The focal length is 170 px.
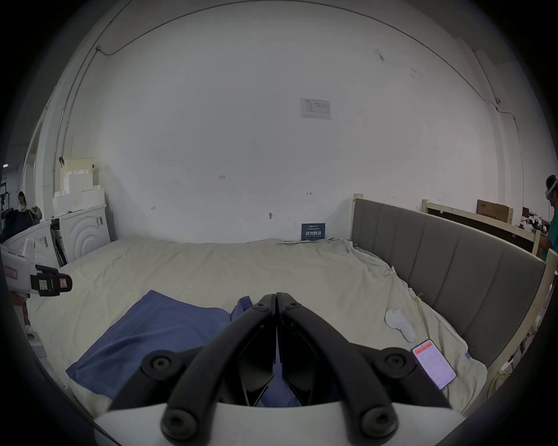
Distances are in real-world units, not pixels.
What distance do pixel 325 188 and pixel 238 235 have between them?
70.9 centimetres

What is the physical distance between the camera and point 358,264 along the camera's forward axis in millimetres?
704

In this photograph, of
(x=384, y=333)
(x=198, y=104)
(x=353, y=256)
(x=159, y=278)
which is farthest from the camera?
(x=198, y=104)

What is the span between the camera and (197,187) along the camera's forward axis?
109.3 centimetres

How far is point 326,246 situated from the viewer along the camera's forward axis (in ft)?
3.301

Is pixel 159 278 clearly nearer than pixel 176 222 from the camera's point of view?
Yes

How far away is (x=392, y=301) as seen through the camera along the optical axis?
1.428ft

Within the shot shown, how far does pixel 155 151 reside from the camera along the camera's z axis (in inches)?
39.65

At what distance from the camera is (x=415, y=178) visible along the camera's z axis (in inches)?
44.23

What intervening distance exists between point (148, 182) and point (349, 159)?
1.600 metres

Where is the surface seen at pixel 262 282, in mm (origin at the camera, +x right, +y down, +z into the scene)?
(-68, 236, 636)

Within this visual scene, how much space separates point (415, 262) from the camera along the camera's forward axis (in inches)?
18.45

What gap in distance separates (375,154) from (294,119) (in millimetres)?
669

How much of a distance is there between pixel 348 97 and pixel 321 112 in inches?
11.42

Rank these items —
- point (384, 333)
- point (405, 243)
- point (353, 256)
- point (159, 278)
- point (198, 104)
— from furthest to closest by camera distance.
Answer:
point (198, 104) > point (353, 256) > point (159, 278) > point (405, 243) > point (384, 333)

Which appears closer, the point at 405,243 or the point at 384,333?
the point at 384,333

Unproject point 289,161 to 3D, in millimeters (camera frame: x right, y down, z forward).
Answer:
(66, -425, 1079)

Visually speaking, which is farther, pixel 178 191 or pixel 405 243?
pixel 178 191

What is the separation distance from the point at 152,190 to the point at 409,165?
2195 millimetres

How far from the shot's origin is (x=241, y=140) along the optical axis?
3.392 ft

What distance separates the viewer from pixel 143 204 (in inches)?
43.19

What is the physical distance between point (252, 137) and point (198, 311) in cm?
105.8

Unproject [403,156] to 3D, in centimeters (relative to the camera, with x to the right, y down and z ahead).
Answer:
(106.4, -57.4, 107.7)
